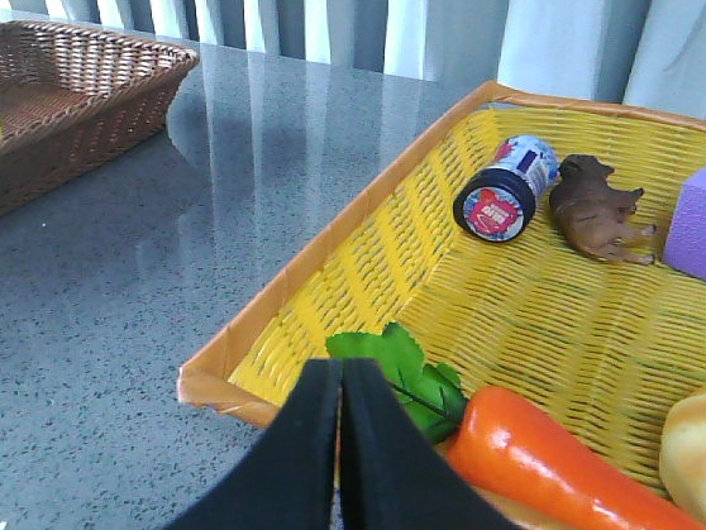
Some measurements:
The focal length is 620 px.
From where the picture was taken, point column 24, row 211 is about 45.3cm away.
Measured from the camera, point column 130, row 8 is 87.3cm away.
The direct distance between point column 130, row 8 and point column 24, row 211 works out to 53.6cm.
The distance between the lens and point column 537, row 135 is 47.9cm.
